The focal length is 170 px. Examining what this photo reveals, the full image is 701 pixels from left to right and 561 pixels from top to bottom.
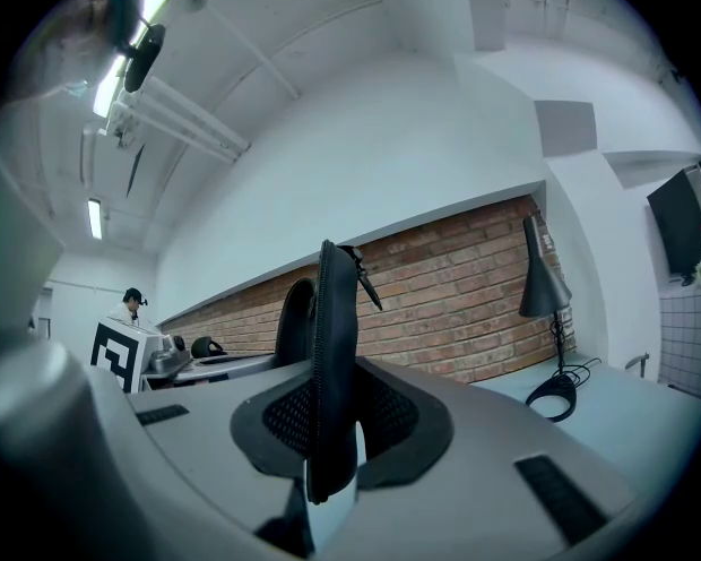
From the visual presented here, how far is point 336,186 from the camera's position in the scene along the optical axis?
30.97 inches

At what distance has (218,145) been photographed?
131.0cm

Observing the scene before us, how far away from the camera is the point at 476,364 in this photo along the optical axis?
538 millimetres

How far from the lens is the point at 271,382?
70 mm

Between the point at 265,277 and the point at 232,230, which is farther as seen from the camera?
the point at 232,230

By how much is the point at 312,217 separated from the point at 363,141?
49.9 centimetres

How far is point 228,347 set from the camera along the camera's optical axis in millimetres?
1086

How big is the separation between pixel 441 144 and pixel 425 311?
73.0 centimetres

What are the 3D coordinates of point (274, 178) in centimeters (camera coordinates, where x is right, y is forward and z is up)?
(-54.9, 105.5, 73.8)

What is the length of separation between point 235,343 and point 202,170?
2.327 m

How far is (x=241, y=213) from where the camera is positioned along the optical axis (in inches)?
45.34

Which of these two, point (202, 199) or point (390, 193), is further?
point (202, 199)

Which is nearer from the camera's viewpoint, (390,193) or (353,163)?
(390,193)

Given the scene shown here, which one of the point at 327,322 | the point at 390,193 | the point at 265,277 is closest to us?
the point at 327,322

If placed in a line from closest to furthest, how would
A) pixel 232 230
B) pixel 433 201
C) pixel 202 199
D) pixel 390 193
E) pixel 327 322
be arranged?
pixel 327 322 < pixel 433 201 < pixel 390 193 < pixel 232 230 < pixel 202 199

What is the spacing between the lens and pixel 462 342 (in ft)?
1.884

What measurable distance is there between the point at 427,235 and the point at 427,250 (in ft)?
0.214

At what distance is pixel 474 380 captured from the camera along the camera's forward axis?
53.1 centimetres

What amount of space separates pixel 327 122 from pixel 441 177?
93.2cm

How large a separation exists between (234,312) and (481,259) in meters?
1.492

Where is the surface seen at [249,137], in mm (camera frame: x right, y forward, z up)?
(-1204, 1481, 1708)

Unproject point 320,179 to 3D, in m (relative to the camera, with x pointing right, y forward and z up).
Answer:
(-0.163, 0.845, 0.556)

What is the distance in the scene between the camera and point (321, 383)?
80 mm
